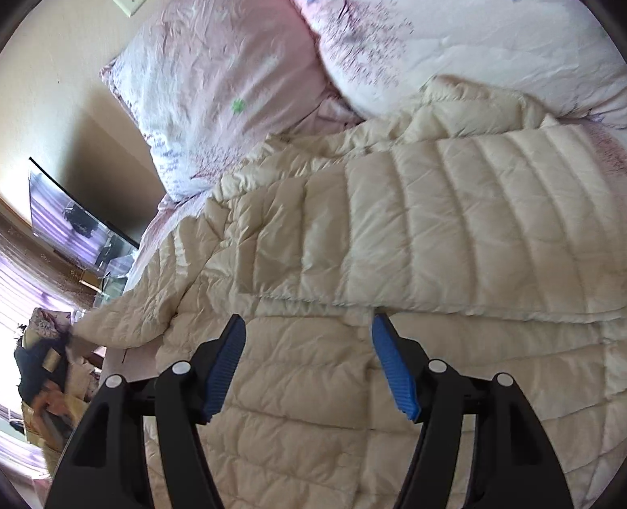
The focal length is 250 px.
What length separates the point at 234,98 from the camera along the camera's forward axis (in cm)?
30.2

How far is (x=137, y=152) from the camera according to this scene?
572 mm

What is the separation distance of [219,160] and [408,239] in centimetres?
32.9

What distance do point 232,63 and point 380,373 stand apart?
15.90 inches

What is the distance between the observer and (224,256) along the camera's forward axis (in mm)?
284

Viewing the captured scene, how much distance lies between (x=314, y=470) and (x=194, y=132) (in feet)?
1.510

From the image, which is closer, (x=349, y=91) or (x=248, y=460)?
(x=248, y=460)

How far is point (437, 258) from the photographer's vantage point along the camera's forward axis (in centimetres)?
16.7

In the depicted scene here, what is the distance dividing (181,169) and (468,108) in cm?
46.9

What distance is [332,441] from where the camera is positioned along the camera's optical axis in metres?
0.127

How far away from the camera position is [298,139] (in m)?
0.315

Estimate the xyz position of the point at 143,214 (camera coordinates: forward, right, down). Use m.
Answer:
(0.779, -0.648, -0.157)

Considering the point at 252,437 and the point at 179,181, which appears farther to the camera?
the point at 179,181

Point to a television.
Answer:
(68, 220)

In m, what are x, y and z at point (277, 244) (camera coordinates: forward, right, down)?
(0.249, -0.037, -0.010)

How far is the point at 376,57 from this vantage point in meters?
0.225

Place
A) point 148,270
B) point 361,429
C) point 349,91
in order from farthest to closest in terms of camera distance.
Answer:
point 148,270, point 349,91, point 361,429

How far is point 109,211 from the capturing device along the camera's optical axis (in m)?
0.699
